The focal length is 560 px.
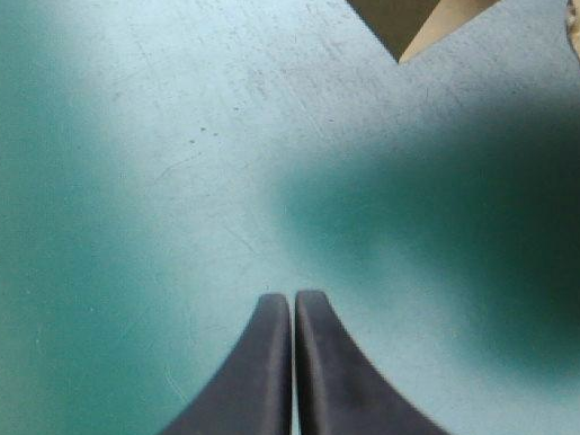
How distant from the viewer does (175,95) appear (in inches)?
16.48

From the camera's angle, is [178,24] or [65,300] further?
[178,24]

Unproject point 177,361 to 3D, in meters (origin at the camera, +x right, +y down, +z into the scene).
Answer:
(-0.058, 0.073, 0.290)

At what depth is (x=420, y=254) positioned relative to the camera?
1.063 ft

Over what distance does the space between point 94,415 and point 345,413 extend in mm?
236

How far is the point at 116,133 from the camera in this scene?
1.296 feet

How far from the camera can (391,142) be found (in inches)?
14.93

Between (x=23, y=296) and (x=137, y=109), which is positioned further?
(x=137, y=109)

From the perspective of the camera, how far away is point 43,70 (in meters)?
0.44

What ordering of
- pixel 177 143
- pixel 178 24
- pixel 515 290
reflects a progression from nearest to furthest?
pixel 515 290
pixel 177 143
pixel 178 24

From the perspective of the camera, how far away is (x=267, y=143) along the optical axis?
38.4 centimetres

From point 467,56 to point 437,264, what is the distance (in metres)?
0.20

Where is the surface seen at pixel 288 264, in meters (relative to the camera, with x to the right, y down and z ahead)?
(-0.001, 0.027, 0.323)

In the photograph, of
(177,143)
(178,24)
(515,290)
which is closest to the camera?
(515,290)

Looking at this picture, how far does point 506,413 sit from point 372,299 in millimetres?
82

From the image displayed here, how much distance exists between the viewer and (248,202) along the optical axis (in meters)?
0.35

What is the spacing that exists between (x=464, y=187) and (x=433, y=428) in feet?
0.98

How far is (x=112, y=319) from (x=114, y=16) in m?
0.30

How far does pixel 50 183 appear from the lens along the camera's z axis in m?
0.37

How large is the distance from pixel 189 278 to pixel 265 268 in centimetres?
4.3

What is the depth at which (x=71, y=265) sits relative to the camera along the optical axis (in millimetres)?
328

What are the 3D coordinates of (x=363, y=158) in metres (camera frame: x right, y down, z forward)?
(0.049, -0.040, 0.371)

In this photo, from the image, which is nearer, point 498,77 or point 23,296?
point 23,296
